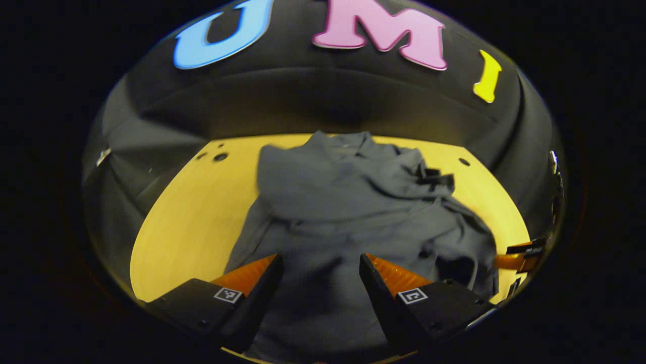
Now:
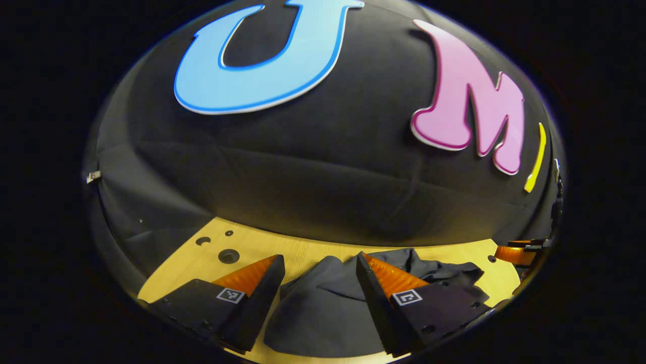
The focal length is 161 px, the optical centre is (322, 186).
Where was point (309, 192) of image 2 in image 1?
[267, 91]
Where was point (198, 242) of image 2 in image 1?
[197, 158]
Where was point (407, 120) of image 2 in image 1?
[311, 39]
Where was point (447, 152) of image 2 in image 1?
[347, 50]
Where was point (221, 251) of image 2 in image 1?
[214, 157]
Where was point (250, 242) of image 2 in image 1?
[236, 145]
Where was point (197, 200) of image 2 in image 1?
[195, 131]
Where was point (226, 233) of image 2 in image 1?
[218, 146]
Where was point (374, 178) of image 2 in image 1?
[302, 72]
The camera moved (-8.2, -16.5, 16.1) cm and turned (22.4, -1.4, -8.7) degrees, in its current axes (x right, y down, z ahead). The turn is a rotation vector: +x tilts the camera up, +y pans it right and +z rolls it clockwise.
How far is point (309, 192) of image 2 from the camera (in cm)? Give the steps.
In image 1: (267, 91)
Lens distortion: too large to triangulate
Depth by eye: about 27.7 cm
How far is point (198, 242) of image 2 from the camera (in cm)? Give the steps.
In image 1: (197, 158)
Lens distortion: too large to triangulate
Depth by eye: about 30.7 cm
